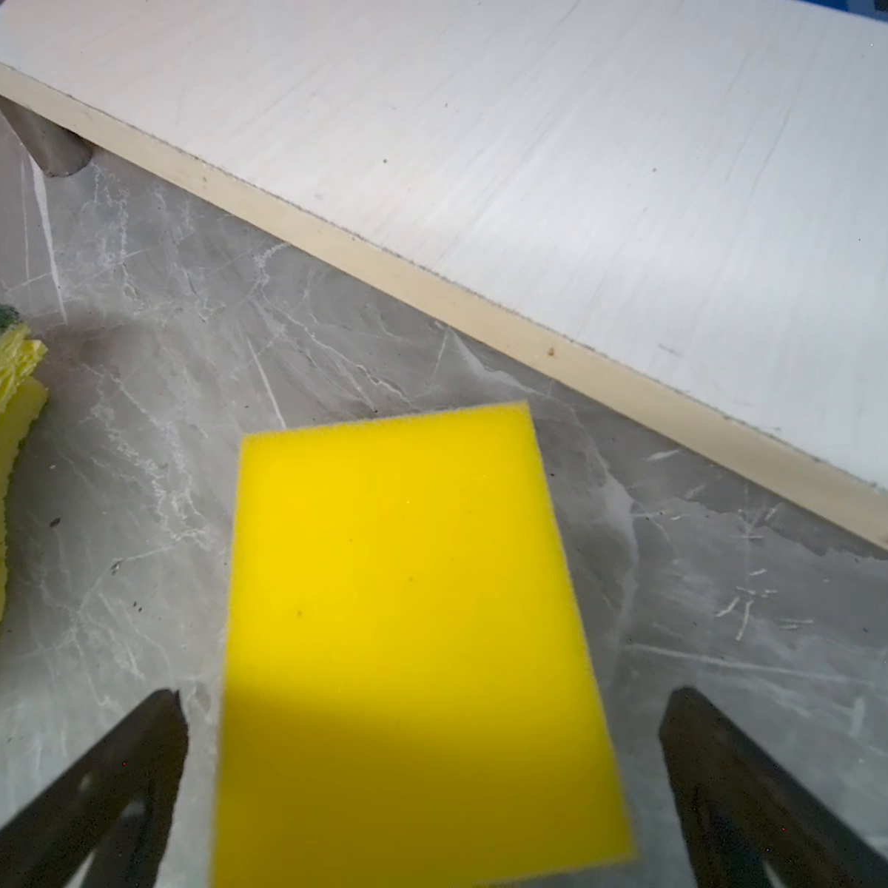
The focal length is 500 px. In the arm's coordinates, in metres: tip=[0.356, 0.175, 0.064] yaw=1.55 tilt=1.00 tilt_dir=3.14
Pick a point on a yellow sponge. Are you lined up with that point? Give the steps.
Yellow sponge: pixel (397, 586)
Spot straight below the gripper: (425, 714)
Gap right in the picture ≈ -0.005 m
Gap up in the picture ≈ 0.022 m
Picture right, in the arm's axes = (cos(yaw), sin(yaw)) = (cos(1.55), sin(1.55)) = (0.021, 1.000)
Picture up, in the arm's axes = (-sin(yaw), cos(yaw)) = (-1.000, 0.021)
Move = gap right × picture right + gap up × picture up = -0.005 × (0.021, 1.000) + 0.022 × (-1.000, 0.021) = (-0.022, -0.005) m
Goal = tip + move = (0.356, 0.175) + (-0.022, -0.005) = (0.334, 0.170) m
Distance to move = √((-0.022)² + (-0.005)²) = 0.023 m
Lined up (within 0.02 m)? 0.023 ≥ 0.02, so no
